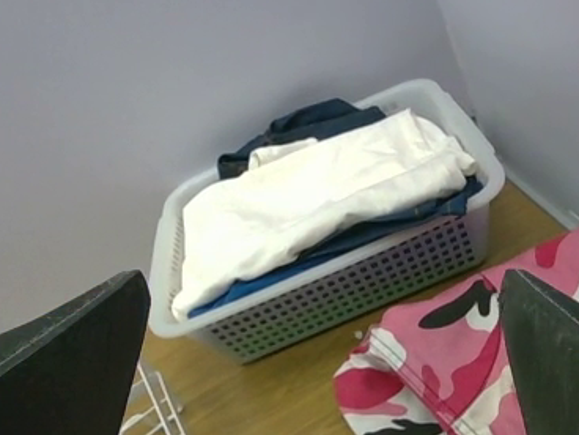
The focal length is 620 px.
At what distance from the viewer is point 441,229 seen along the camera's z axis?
52.2cm

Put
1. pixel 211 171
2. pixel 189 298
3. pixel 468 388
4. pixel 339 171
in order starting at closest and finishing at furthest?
pixel 468 388 → pixel 189 298 → pixel 339 171 → pixel 211 171

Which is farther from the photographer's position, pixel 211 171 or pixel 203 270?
pixel 211 171

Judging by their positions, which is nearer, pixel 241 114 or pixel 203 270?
pixel 203 270

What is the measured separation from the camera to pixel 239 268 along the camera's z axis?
1.785 feet

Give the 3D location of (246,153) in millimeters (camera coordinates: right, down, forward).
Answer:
(-48, -73, 713)

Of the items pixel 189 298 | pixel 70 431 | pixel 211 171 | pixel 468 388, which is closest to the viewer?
pixel 70 431

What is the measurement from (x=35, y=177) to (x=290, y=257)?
1.149 feet

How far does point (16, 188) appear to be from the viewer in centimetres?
72.0

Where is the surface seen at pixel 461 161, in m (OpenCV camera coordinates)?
(0.158, -0.051, 0.553)

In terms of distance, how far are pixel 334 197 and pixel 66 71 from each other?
0.317 m

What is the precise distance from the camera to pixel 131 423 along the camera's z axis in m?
0.639

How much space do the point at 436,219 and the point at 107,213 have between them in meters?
0.422

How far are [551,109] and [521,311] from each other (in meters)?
0.512

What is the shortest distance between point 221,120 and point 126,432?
1.153ft

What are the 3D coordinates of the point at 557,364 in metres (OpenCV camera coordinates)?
(0.047, 0.026, 0.105)

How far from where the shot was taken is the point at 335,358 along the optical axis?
58.5cm

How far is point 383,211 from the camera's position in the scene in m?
0.524

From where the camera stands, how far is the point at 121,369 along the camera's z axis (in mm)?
138

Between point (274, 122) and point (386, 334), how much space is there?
0.330m

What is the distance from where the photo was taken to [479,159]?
1.790 feet

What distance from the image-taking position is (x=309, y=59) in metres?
0.717
